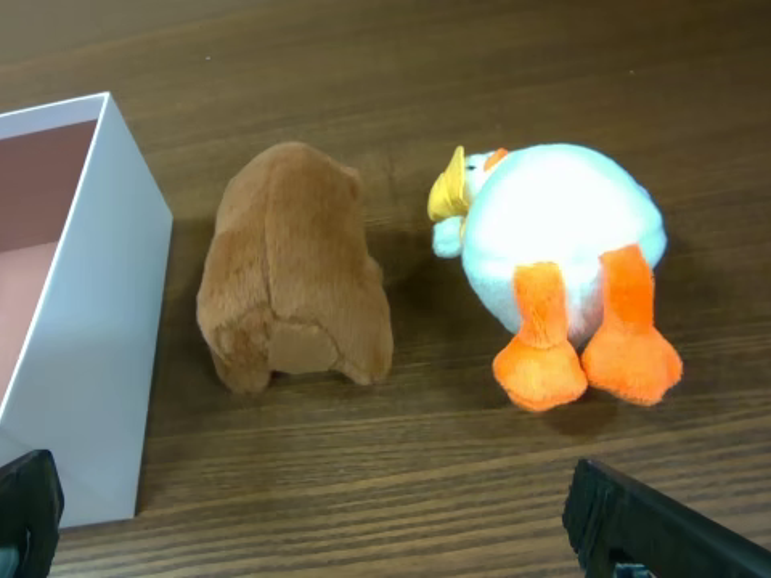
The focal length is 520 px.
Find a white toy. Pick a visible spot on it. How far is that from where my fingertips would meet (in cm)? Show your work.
Where the fingertips would meet: pixel (321, 478), depth: about 9.5 cm
White toy: pixel (546, 217), depth: about 17.9 cm
Forward = object depth - fingertip depth = 17.9 - 9.5 = 8.4 cm
Right of the fingertips: about 7.7 cm
Down from the fingertips: about -5.9 cm
Total distance = sqrt(forward^2 + right^2 + down^2) = sqrt(8.4^2 + 7.7^2 + (-5.9)^2) = 12.8 cm
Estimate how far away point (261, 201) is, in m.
0.207
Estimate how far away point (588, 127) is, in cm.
33.4
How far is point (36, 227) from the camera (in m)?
0.329
